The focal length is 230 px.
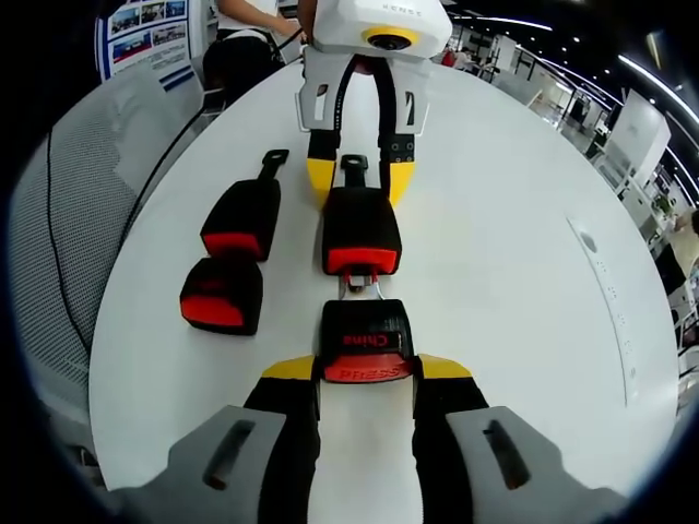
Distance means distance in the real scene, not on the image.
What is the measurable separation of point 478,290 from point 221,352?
0.19m

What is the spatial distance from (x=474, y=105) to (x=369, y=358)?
658 millimetres

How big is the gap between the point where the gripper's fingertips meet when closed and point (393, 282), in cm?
6.3

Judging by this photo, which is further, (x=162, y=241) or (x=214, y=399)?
(x=162, y=241)

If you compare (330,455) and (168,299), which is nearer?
(330,455)

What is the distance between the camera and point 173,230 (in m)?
0.17

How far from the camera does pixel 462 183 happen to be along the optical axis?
245 mm

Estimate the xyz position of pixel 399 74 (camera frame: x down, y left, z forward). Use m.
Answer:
(-0.137, -0.031, 0.129)

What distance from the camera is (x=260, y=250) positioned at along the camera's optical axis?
0.494ft

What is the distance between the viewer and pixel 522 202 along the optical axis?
244 mm

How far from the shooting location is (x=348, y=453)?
96 mm

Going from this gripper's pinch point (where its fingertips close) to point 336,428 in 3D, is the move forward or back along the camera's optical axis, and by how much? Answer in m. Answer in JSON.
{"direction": "back", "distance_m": 0.021}

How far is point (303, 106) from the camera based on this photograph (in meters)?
0.13

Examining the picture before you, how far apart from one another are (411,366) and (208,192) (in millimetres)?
248

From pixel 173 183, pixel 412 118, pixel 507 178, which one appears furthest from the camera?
pixel 507 178

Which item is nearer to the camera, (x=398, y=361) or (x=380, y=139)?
(x=398, y=361)

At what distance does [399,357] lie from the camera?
113mm

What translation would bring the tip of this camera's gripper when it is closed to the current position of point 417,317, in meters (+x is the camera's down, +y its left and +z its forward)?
(-0.024, -0.037, 0.023)

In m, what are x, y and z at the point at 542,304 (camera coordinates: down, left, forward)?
(0.040, -0.169, 0.159)

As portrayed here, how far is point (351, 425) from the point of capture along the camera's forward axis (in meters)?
0.11

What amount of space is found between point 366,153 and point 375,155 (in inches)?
0.44

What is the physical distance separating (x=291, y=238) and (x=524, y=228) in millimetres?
248

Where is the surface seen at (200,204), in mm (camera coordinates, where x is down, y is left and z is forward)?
(-57, 162, 195)

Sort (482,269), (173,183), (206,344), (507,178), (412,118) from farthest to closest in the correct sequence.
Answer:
(507,178), (173,183), (482,269), (412,118), (206,344)

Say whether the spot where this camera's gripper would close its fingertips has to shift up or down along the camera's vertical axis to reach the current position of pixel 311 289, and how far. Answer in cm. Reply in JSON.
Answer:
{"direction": "up", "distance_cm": 4.2}

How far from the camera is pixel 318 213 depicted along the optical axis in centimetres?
19.5

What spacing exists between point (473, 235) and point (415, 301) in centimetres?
9.6
